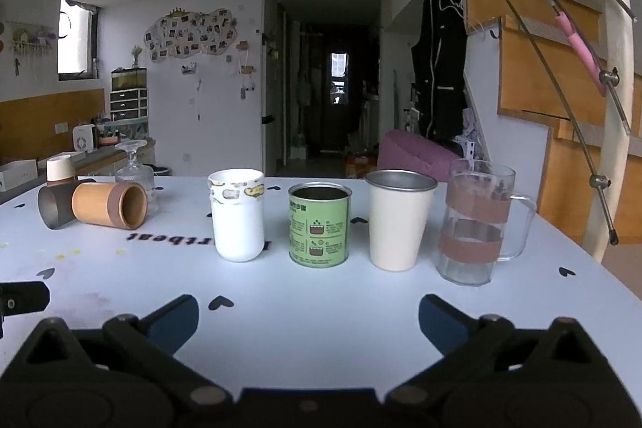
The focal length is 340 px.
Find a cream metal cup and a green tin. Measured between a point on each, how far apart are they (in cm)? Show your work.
Cream metal cup: at (399, 219), depth: about 33.5 cm
Green tin: at (319, 230), depth: about 35.6 cm
Offset in the image plane: about 8.1 cm
Depth offset = 35.6 - 33.5 = 2.1 cm
Distance = sqrt(offset in the image plane^2 + depth offset^2) = sqrt(8.1^2 + 2.1^2) = 8.4 cm
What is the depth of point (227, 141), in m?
2.828
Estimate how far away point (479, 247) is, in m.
0.312
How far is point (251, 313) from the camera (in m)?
0.294
